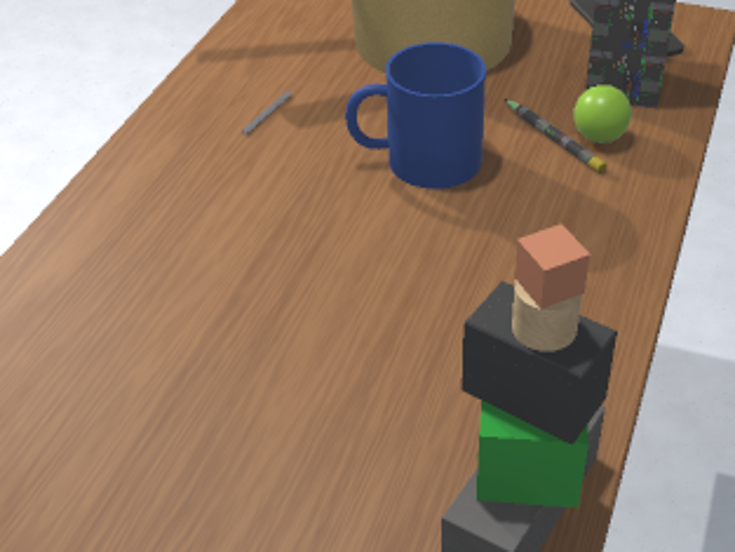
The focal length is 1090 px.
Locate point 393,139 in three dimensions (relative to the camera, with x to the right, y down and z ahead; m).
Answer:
(0.023, -0.119, 0.963)

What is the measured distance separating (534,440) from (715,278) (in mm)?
1331

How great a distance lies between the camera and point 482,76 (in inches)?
36.44

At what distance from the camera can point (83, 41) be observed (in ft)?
8.156

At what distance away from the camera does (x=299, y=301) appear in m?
0.872

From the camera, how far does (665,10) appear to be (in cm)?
97.9

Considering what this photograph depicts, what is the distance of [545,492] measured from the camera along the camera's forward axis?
0.644 metres

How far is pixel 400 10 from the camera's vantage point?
1.049 metres

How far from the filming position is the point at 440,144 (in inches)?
36.92

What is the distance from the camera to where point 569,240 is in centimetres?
56.0

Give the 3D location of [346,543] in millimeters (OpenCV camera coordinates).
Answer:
(-13, 173, 704)

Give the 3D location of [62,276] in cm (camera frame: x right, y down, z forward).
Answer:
(-24.8, 0.0, 90.5)

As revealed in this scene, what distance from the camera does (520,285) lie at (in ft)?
1.892
